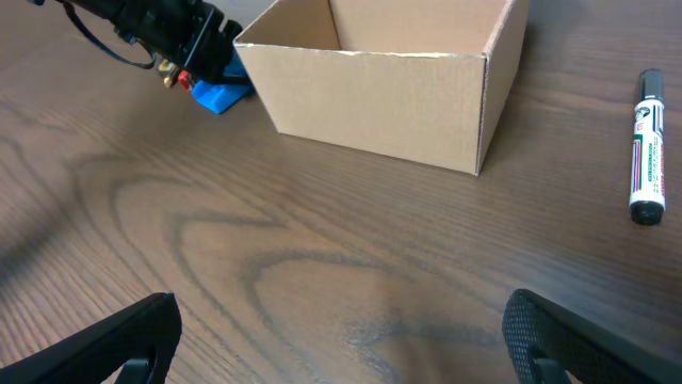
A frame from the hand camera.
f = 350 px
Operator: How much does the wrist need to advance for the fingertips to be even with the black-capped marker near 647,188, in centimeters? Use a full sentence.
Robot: The along-axis distance from the fingertips to the black-capped marker near 647,188 works out to 11.5cm.
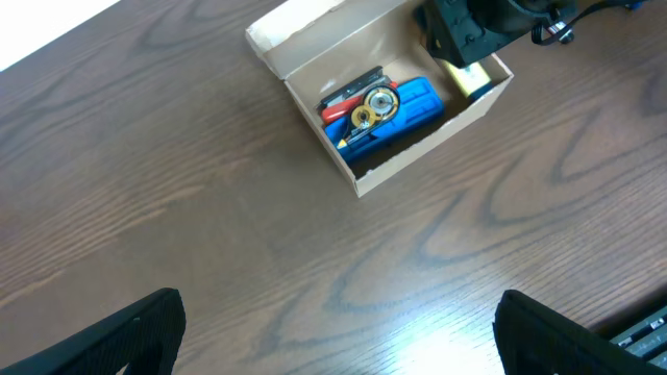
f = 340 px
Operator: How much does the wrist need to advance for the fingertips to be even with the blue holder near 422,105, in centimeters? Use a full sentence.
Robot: The along-axis distance from the fingertips to the blue holder near 422,105 works out to 34.3cm.
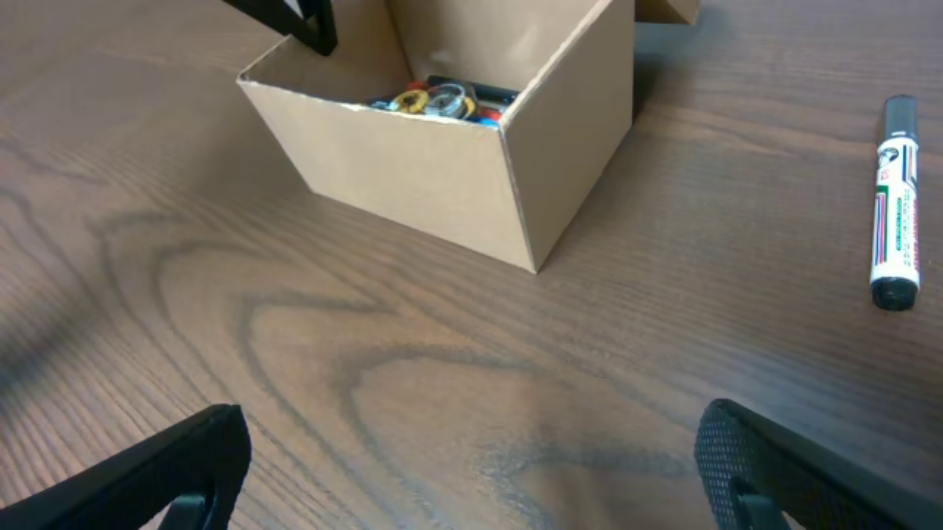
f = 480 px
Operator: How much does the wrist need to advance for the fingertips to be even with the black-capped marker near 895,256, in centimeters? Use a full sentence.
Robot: The along-axis distance from the fingertips to the black-capped marker near 895,256 works out to 11.6cm.
